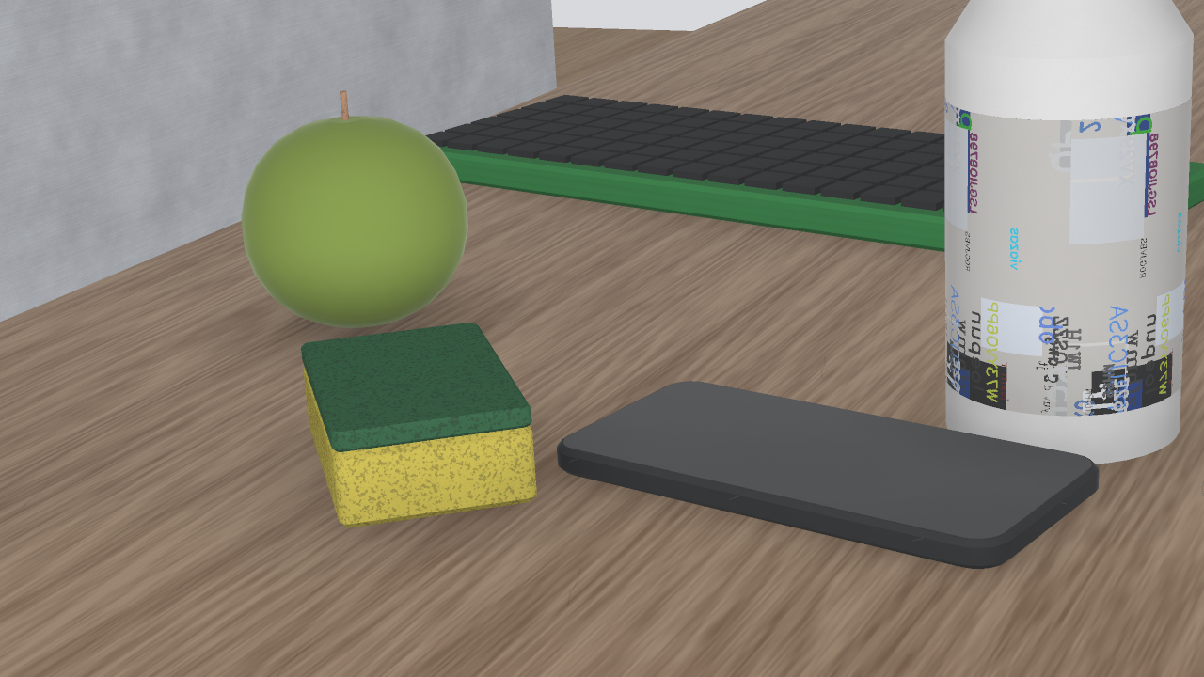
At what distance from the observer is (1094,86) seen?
1.795 feet

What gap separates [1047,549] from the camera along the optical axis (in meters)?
0.53

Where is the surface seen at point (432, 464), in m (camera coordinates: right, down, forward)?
(-0.047, 0.035, 0.564)

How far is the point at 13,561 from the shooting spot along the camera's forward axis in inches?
21.91

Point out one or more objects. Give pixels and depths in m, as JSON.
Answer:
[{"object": "keyboard", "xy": [720, 166], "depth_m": 0.882}, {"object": "sponge", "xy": [418, 424], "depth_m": 0.560}]

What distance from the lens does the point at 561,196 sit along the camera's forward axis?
0.92 meters

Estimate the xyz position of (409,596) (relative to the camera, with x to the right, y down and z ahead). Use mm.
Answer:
(-49, 66, 521)

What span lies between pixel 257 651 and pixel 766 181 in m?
0.41

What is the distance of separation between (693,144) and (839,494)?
402mm

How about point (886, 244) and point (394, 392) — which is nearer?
point (394, 392)

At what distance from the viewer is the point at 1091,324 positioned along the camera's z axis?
1.863 feet

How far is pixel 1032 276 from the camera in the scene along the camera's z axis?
1.862ft

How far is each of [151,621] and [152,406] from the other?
0.553ft

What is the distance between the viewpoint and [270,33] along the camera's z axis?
4.583 feet

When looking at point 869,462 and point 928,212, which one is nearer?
point 869,462

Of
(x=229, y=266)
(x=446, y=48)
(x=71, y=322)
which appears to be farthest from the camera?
(x=446, y=48)

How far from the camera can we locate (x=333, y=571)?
53.9 centimetres

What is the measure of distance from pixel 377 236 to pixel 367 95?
82.7 cm
